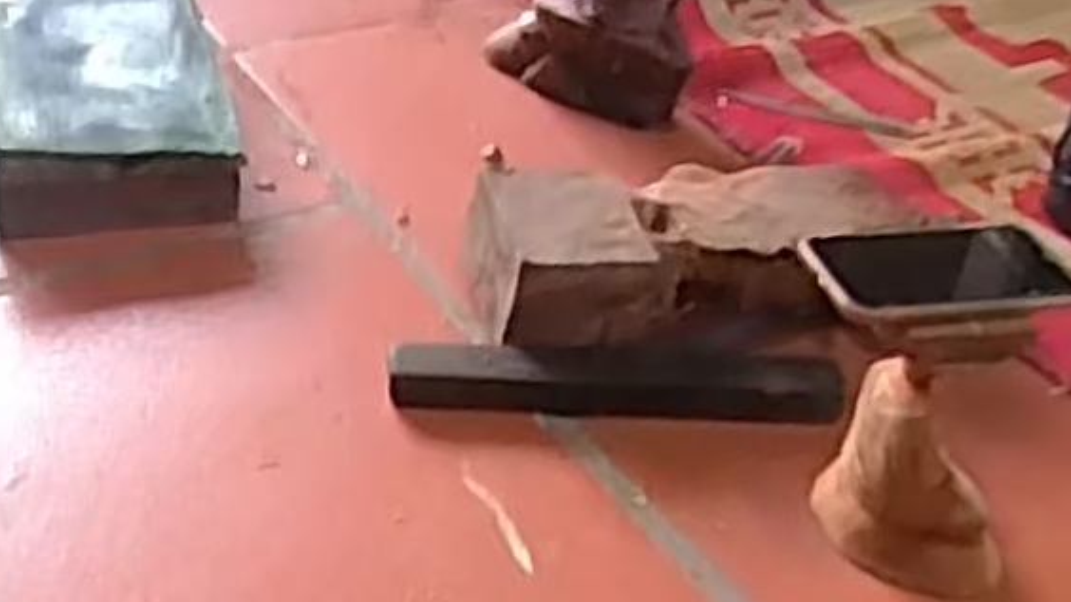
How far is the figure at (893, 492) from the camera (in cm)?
86.1
